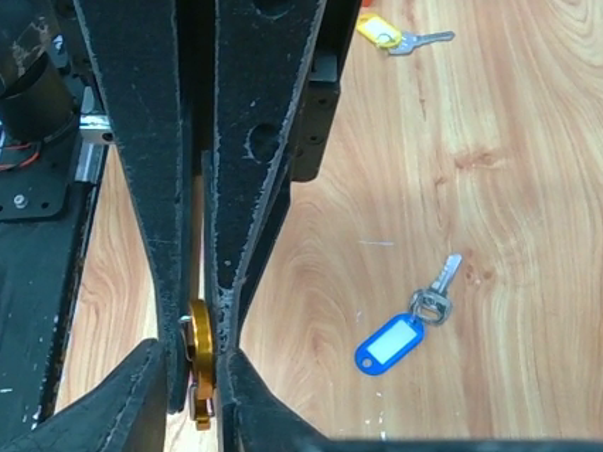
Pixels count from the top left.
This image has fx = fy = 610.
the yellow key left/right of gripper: right
